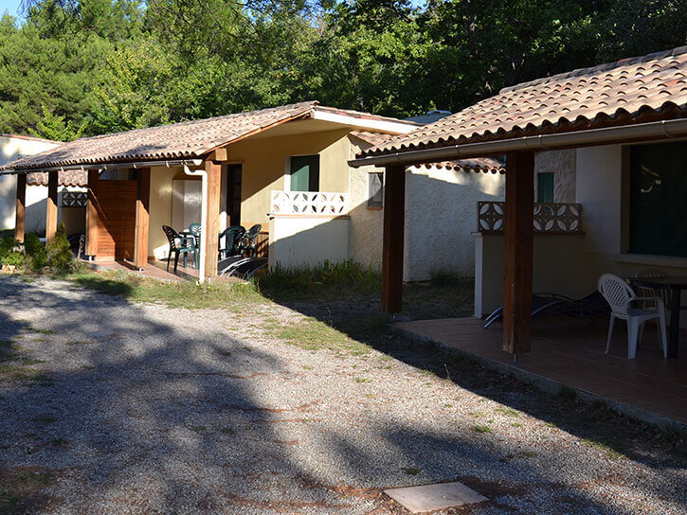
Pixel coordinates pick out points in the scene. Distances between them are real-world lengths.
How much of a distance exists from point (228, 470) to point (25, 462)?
124cm

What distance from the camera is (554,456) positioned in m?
4.66

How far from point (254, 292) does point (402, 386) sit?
21.6 ft

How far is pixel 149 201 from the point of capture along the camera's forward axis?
15612 millimetres

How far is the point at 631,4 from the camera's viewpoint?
16.6 m

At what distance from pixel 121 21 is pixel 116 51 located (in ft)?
4.73

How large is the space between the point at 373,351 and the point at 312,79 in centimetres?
2055

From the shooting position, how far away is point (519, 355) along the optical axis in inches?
279

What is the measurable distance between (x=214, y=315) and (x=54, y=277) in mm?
5580

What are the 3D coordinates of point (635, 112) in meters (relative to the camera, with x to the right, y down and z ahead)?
(2.13, -1.06, 5.15)

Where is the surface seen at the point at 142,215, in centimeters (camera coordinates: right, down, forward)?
(-439, -92, 1527)

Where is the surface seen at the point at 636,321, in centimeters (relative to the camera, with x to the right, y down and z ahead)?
(294, 64, 709)

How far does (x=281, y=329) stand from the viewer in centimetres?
936

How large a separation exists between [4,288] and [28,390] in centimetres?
727

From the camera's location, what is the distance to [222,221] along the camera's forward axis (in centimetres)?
1777

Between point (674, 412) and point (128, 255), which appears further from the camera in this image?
point (128, 255)

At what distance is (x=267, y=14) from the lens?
9.67m

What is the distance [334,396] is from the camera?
612 centimetres

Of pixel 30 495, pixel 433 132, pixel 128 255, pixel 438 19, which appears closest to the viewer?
pixel 30 495

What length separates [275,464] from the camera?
4365mm

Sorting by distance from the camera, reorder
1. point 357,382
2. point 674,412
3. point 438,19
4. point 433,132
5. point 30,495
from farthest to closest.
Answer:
point 438,19
point 433,132
point 357,382
point 674,412
point 30,495

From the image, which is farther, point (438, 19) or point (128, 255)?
point (438, 19)

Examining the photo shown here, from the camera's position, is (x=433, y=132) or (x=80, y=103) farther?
(x=80, y=103)
